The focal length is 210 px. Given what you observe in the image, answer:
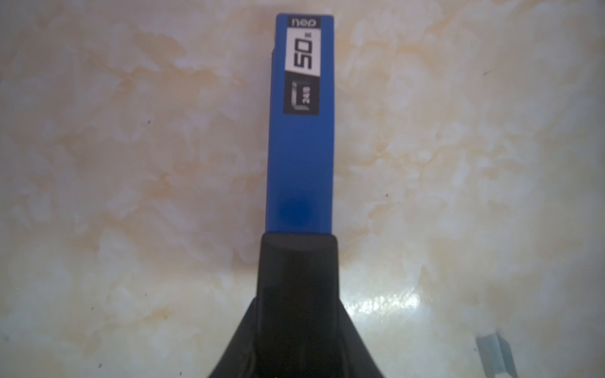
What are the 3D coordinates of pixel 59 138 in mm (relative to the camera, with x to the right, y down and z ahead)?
(-136, -27, 122)

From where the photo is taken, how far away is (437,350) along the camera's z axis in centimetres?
12.8

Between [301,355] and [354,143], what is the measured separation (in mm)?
95

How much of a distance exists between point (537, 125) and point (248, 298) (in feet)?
0.62

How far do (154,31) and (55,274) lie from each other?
0.15m

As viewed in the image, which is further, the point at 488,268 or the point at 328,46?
the point at 488,268

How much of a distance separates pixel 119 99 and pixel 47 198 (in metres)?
0.07

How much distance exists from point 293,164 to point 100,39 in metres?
0.14

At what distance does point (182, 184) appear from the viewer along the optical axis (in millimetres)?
123

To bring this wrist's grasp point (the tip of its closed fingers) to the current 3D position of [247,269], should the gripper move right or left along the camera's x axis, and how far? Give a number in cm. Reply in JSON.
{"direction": "left", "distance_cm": 2.7}

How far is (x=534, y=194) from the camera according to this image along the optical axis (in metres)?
0.12

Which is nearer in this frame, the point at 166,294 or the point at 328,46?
the point at 328,46

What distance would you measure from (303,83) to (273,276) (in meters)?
0.06

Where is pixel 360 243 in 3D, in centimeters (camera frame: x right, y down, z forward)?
(3.8, 3.0, 12.3)

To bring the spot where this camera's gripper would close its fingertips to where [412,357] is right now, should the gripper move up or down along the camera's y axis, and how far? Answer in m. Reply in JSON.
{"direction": "down", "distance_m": 0.045}

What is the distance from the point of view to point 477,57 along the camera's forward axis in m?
0.12

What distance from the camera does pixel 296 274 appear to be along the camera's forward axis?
6.6 centimetres

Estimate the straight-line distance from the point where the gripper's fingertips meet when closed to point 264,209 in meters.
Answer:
0.05

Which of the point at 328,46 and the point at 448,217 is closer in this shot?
the point at 328,46

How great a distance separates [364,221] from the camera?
0.401ft

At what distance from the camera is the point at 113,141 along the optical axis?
0.399 ft

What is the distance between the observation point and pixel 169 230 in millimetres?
125

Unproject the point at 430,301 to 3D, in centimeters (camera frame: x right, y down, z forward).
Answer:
(8.1, 6.3, 12.6)

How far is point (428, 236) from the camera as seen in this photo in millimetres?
123

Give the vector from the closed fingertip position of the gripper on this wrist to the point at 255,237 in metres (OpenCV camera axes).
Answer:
(-0.023, -0.024, 0.030)
